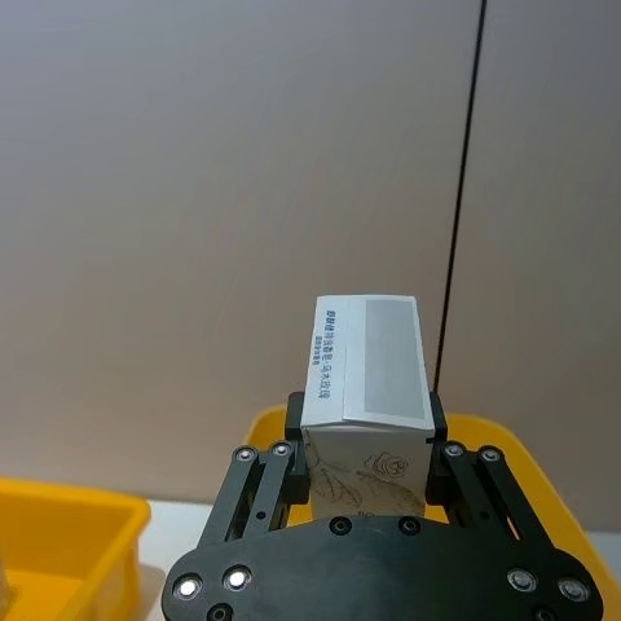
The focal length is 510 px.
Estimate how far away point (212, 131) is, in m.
0.381
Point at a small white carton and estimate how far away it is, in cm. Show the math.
Location: (366, 410)
Opposite edges: (303, 407), (430, 402)
Span in the image = sqrt((430 - 303)^2 + (407 - 402)^2) = 127 px
Actual span: about 3.6 cm
Distance from the camera = focal length * actual span / span in the image = 510 * 3.6 / 127 = 14.5 cm
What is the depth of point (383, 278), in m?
0.409
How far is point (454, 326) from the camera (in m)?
0.418
